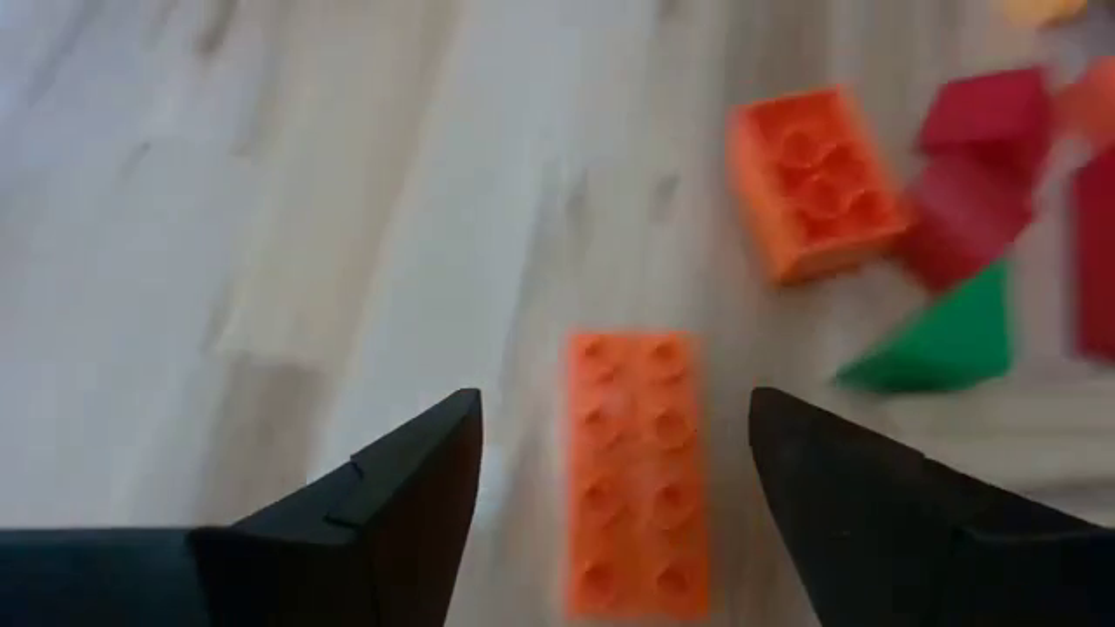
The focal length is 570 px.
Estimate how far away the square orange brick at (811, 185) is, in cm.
15.8
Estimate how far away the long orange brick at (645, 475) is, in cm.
12.9
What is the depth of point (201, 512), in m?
0.141
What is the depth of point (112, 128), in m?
0.179
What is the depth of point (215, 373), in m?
0.153
